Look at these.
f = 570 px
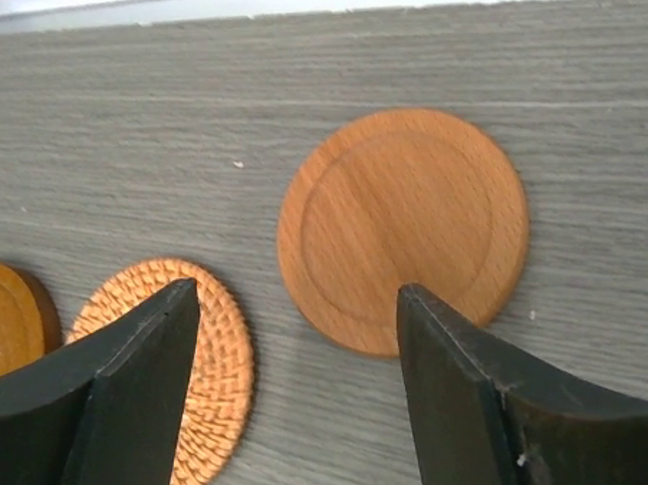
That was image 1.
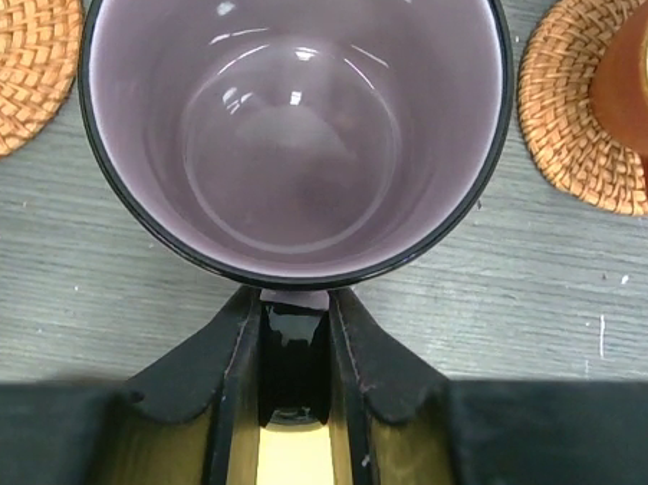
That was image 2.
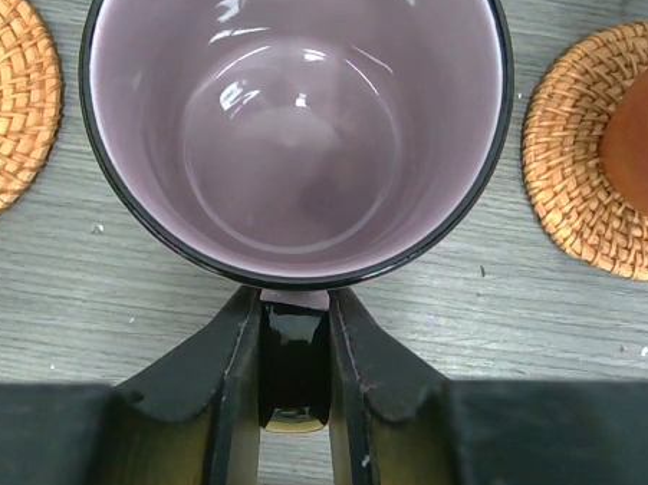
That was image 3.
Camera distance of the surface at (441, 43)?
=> The surface at (441, 43) sits about 5.1 in away.
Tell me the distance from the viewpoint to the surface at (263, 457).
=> 8.1 in or so.
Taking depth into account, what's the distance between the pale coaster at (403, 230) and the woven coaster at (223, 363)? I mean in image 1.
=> Just about 3.3 in.
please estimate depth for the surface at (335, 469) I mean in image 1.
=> 7.6 in, roughly.
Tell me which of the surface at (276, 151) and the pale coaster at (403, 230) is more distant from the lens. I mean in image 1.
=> The more distant is the surface at (276, 151).
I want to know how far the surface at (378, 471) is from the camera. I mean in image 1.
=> 7.4 in.
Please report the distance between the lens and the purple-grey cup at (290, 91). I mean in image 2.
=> I'd estimate 6.2 in.
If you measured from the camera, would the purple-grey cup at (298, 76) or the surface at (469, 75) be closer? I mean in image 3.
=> The nearer one is the surface at (469, 75).
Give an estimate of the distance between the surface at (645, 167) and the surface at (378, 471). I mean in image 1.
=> Around 5.0 in, point to point.
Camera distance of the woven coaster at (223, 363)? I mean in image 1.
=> 8.4 in from the camera.
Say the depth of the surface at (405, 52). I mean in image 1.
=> Looks like 8.5 in.
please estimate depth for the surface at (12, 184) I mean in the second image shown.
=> 8.2 in from the camera.
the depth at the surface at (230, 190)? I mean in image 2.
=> That's 6.0 in.
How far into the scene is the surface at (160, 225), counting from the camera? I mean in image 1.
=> It's about 9.8 in away.
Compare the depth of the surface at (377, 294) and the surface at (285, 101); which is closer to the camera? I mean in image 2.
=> The surface at (285, 101) sits closer.
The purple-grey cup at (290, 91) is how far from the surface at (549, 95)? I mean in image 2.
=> approx 4.7 in
